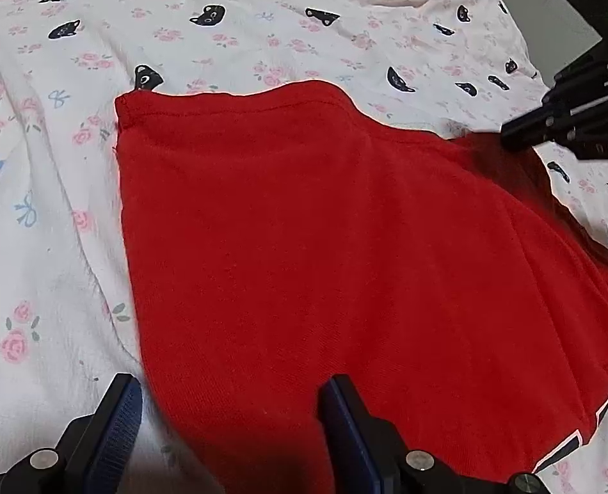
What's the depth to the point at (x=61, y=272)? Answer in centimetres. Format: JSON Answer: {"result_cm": 11.9}
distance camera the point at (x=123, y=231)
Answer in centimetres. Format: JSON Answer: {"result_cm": 13.8}
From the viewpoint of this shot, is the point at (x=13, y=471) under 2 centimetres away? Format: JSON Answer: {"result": false}
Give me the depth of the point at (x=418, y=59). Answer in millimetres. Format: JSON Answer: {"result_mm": 379}
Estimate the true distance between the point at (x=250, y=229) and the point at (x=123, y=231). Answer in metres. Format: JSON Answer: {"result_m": 0.049}
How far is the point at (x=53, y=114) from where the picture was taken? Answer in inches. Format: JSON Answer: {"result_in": 6.7}
